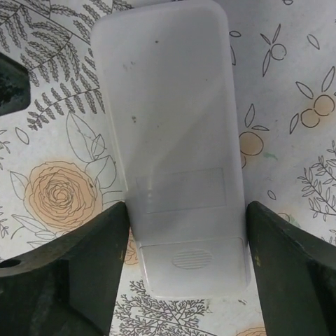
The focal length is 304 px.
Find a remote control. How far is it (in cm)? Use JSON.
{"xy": [180, 151], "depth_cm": 12.6}
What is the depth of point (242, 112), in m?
0.138
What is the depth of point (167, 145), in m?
0.126
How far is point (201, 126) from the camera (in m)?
0.122
